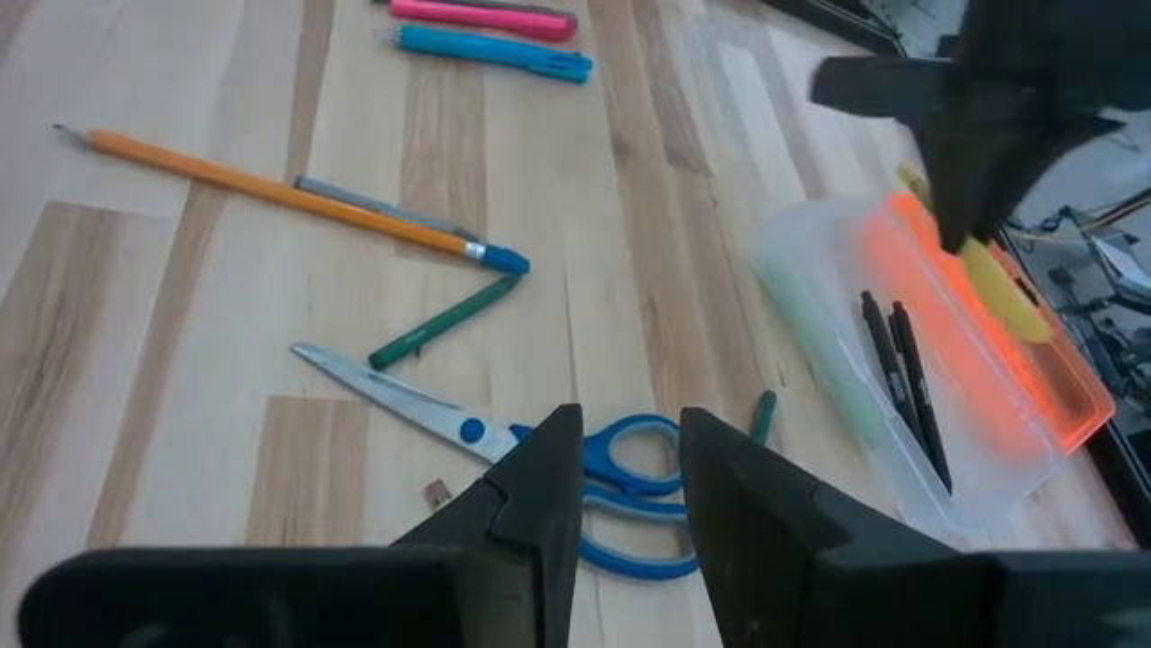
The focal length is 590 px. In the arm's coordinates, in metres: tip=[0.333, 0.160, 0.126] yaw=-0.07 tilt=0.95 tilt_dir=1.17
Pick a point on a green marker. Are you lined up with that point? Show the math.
Green marker: at (405, 344)
Spot straight below the gripper: (446, 547)
Gap right in the picture ~ -0.028 m
Gap up in the picture ~ 0.081 m
Picture right, in the arm's axes = (cos(yaw), sin(yaw)) = (cos(-0.07), sin(-0.07)) = (0.998, -0.070)
Picture up, in the arm's axes = (-sin(yaw), cos(yaw)) = (0.070, 0.998)
Move = gap right * picture right + gap up * picture up = -0.028 * (0.998, -0.070) + 0.081 * (0.070, 0.998) = (-0.022, 0.083) m
Goal = tip + move = (0.333, 0.160) + (-0.022, 0.083) = (0.311, 0.243) m
Length of the move = sqrt((-0.022)**2 + 0.083**2) = 0.086 m
Lined up (within 0.02 m)? 0.086 >= 0.02, so no
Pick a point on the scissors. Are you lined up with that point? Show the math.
Scissors: at (490, 440)
Spot straight below the gripper: (446, 547)
Gap right in the picture ~ 0.013 m
Gap up in the picture ~ 0.045 m
Picture right, in the arm's axes = (cos(yaw), sin(yaw)) = (cos(-0.07), sin(-0.07)) = (0.998, -0.070)
Picture up, in the arm's axes = (-sin(yaw), cos(yaw)) = (0.070, 0.998)
Move = gap right * picture right + gap up * picture up = 0.013 * (0.998, -0.070) + 0.045 * (0.070, 0.998) = (0.016, 0.044) m
Goal = tip + move = (0.333, 0.160) + (0.016, 0.044) = (0.349, 0.204) m
Length of the move = sqrt(0.016**2 + 0.044**2) = 0.047 m
Lined up (within 0.02 m)? 0.047 >= 0.02, so no
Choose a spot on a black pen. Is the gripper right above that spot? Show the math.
Black pen: at (901, 321)
Spot straight below the gripper: (446, 547)
Gap right in the picture ~ 0.304 m
Gap up in the picture ~ 0.172 m
Picture right, in the arm's axes = (cos(yaw), sin(yaw)) = (cos(-0.07), sin(-0.07)) = (0.998, -0.070)
Picture up, in the arm's axes = (-sin(yaw), cos(yaw)) = (0.070, 0.998)
Move = gap right * picture right + gap up * picture up = 0.304 * (0.998, -0.070) + 0.172 * (0.070, 0.998) = (0.315, 0.150) m
Goal = tip + move = (0.333, 0.160) + (0.315, 0.150) = (0.648, 0.310) m
Length of the move = sqrt(0.315**2 + 0.150**2) = 0.349 m
Lined up (within 0.02 m)? 0.349 >= 0.02, so no
